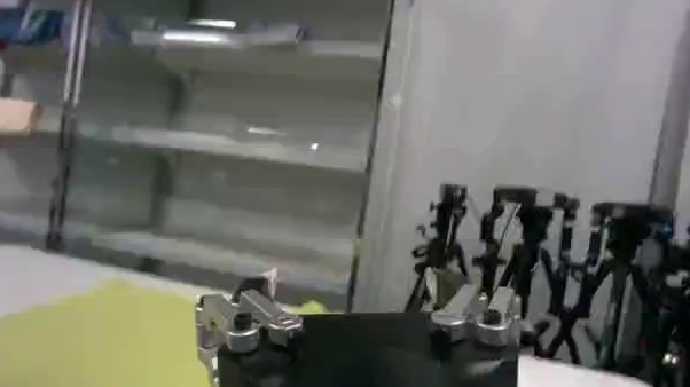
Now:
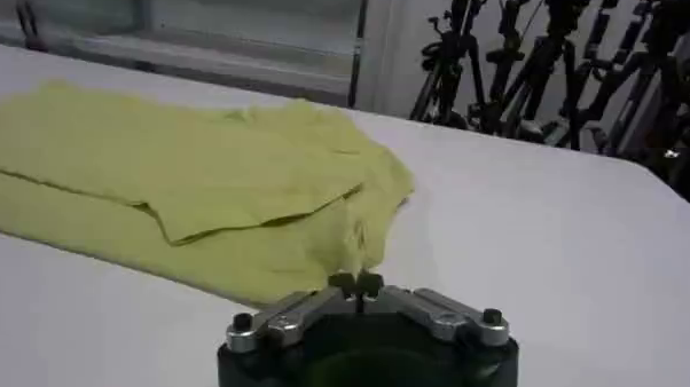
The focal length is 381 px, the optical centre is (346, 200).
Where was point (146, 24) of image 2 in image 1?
[160, 222]
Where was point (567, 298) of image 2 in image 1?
out of view
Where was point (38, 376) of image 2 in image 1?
out of view
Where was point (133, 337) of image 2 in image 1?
out of view
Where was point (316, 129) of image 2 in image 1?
hidden
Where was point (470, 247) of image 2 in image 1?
out of view
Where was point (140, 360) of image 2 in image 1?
out of view
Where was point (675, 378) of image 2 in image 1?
out of view
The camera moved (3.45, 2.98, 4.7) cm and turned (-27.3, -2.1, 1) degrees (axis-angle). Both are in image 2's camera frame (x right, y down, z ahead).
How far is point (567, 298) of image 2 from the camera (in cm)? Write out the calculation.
In image 1: out of view, so can't triangulate
Estimated depth ≈ 27.0 cm
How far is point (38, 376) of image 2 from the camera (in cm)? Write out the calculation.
In image 1: out of view, so can't triangulate
Estimated depth ≈ 17.8 cm
